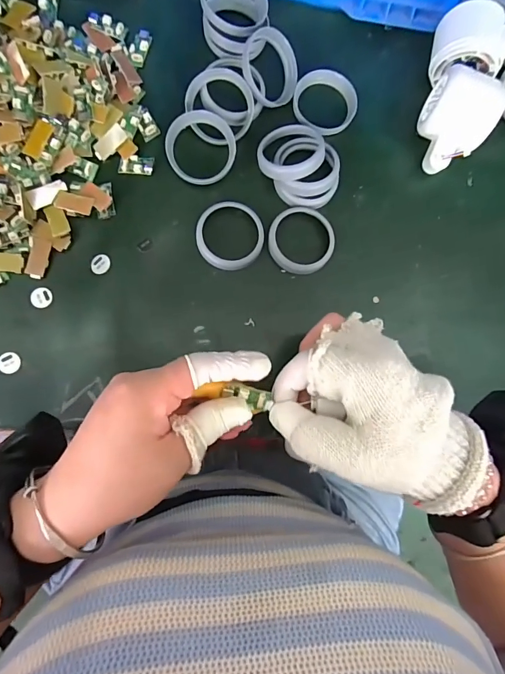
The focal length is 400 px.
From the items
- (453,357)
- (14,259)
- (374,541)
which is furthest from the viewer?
(374,541)

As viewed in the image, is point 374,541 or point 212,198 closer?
point 212,198

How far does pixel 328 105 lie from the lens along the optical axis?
0.39m

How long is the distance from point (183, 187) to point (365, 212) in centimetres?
16.7

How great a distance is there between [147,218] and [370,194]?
0.21 metres

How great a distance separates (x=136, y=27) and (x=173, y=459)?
0.38 meters

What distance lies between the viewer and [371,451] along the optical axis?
0.731ft

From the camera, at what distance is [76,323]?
32.3 cm

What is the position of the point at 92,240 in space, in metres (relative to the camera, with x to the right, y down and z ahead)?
(-0.134, -0.081, 0.332)

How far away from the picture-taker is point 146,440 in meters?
0.21

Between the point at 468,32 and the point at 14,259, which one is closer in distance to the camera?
the point at 14,259

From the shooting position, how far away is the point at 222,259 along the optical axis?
344mm

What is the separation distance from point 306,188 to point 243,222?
62 millimetres

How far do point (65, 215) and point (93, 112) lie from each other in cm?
9.3

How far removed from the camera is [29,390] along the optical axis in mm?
312

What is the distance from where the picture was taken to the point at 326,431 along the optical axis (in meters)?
0.23

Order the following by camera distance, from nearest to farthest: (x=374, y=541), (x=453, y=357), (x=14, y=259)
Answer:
(x=14, y=259)
(x=453, y=357)
(x=374, y=541)

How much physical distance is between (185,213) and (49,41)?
0.19m

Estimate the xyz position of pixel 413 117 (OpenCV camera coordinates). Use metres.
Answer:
(0.155, -0.211, 0.387)

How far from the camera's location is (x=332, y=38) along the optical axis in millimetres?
389

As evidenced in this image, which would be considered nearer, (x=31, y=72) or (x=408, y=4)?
(x=31, y=72)

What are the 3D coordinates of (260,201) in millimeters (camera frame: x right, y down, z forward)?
(7, -121, 358)

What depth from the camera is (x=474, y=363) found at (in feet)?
1.20
